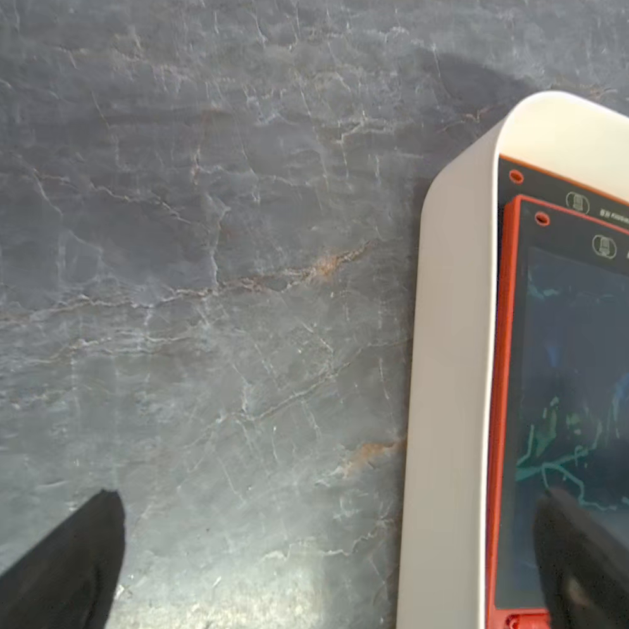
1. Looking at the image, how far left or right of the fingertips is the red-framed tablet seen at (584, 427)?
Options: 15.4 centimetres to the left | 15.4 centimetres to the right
15.4 centimetres to the right
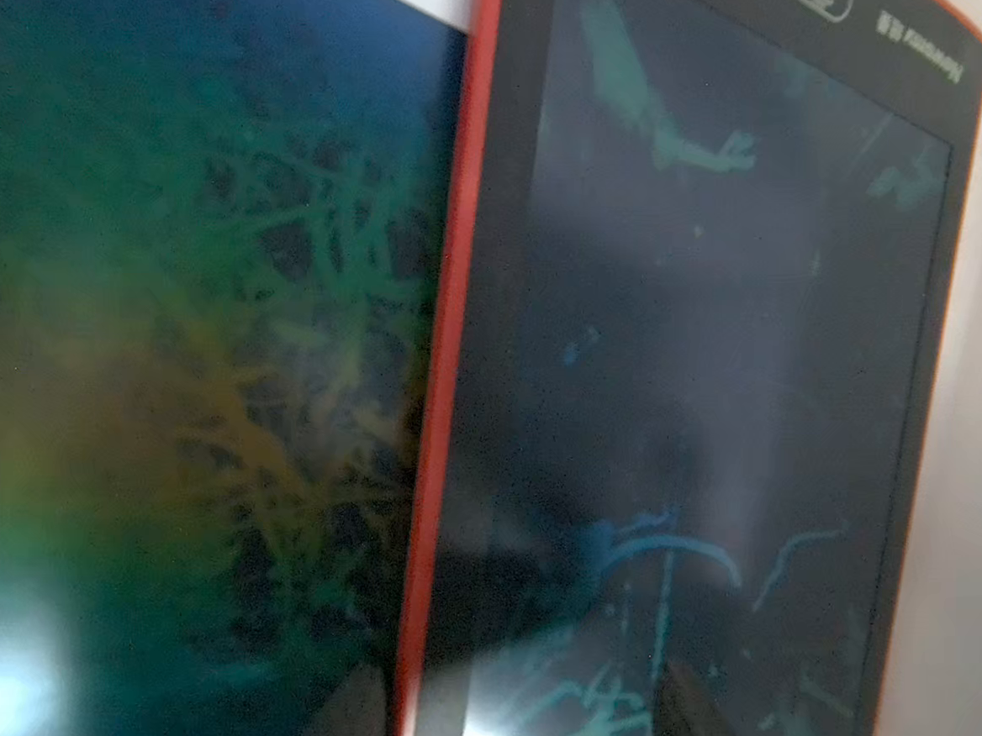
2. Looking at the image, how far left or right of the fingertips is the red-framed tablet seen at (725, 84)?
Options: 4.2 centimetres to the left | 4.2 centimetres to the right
4.2 centimetres to the right
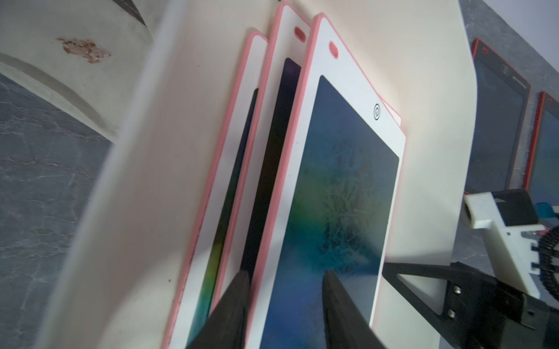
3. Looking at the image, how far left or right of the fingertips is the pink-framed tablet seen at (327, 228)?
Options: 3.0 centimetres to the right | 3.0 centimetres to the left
3.0 centimetres to the right
